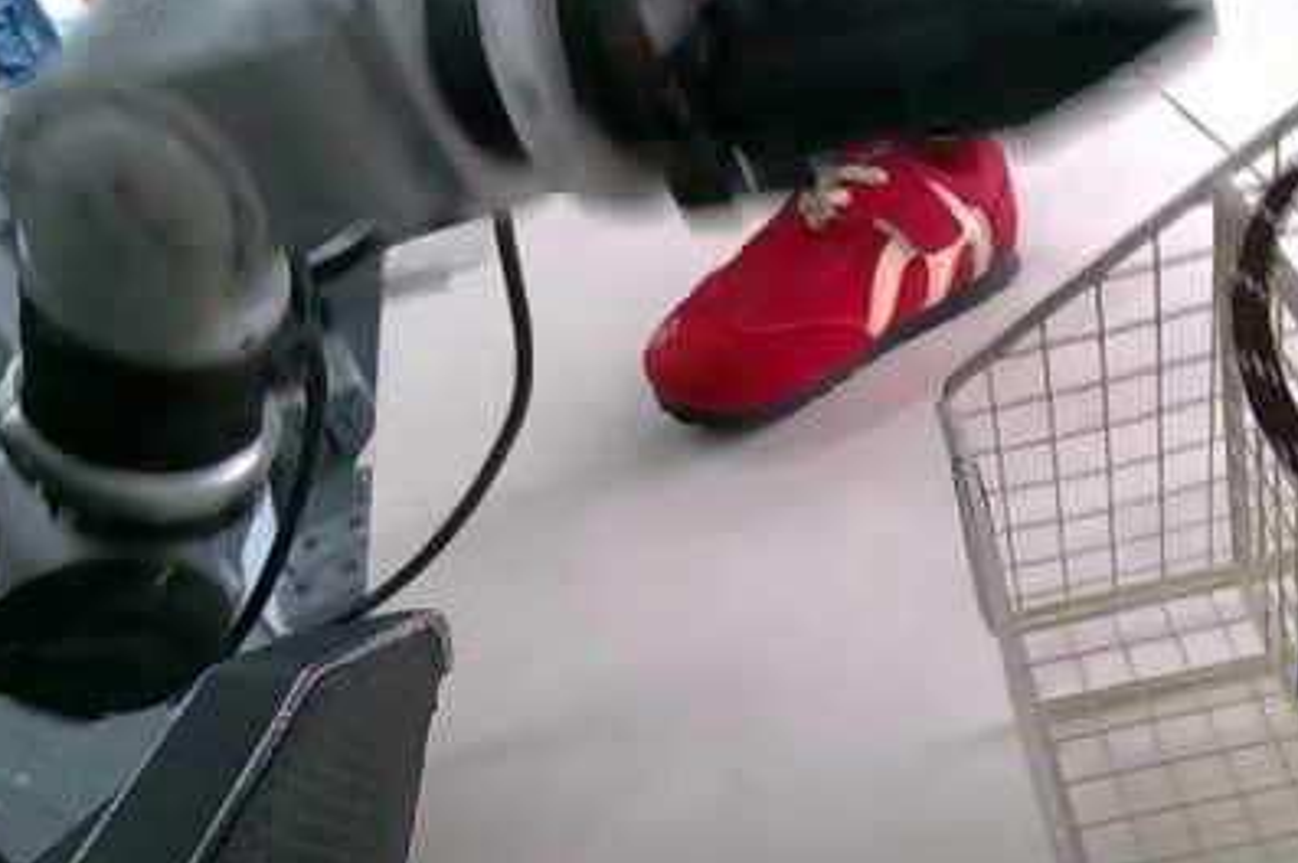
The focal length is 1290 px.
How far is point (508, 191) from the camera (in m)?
0.262
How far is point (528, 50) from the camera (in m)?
0.222
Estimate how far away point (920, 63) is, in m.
0.195
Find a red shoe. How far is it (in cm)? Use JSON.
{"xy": [900, 236], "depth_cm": 48.1}
